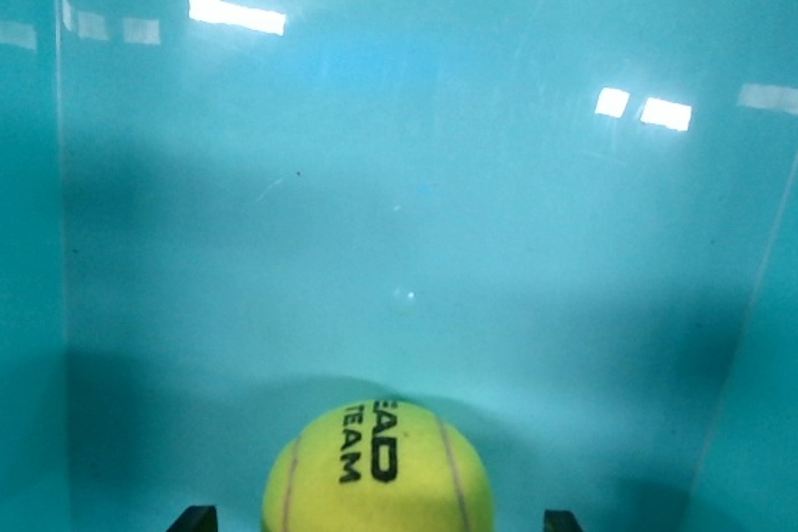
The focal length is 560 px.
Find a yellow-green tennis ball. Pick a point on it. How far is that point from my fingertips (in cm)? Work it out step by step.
Where the fingertips would meet: at (385, 522), depth ≈ 16.4 cm
Yellow-green tennis ball: at (378, 508), depth ≈ 13.2 cm
Ahead = object depth - fingertip depth = 13.2 - 16.4 = -3.2 cm
Right of the fingertips ≈ 0.1 cm
Down from the fingertips ≈ -1.5 cm
Distance = √(ahead² + right² + down²) = √((-3.2)² + 0.1² + (-1.5)²) = 3.5 cm
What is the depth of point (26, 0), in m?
0.146
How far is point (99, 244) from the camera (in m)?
0.173
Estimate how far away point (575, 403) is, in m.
0.185
